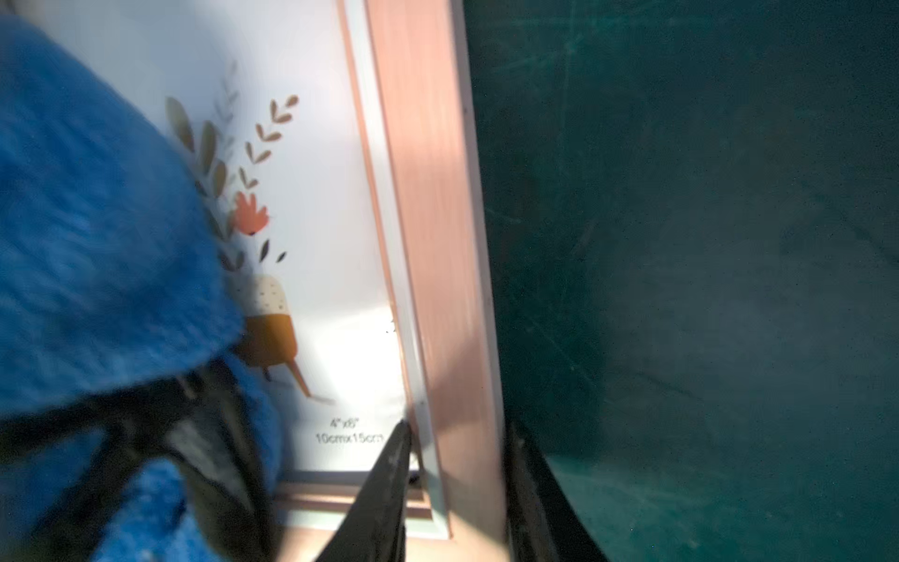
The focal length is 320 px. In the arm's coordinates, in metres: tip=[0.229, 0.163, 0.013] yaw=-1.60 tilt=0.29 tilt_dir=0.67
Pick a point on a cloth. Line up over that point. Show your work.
Cloth: pixel (98, 218)
Where the gripper would land: (448, 458)
Offset right in the image ≈ -0.060 m
Offset up in the image ≈ 0.067 m
Image right, in the arm's axes = (cos(yaw), sin(yaw)) = (cos(-1.60), sin(-1.60)) = (-0.029, -1.000)
Image up, in the arm's axes = (-sin(yaw), cos(yaw)) = (1.000, -0.029)
Move = offset right · image right + offset up · image up = -0.060 · (-0.029, -1.000) + 0.067 · (1.000, -0.029) = (0.069, 0.058) m
Goal = tip + move = (0.229, 0.163) + (0.069, 0.058) = (0.298, 0.221) m
Length of the move = √(0.069² + 0.058²) = 0.090 m
Lined up to begin with (within 0.02 m)? 0.090 ≥ 0.02, so no
